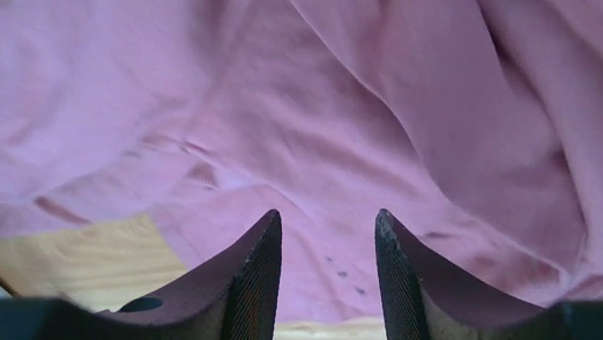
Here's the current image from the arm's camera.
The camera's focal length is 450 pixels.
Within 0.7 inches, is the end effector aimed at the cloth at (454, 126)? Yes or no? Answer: no
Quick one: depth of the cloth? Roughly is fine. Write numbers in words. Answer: six inches
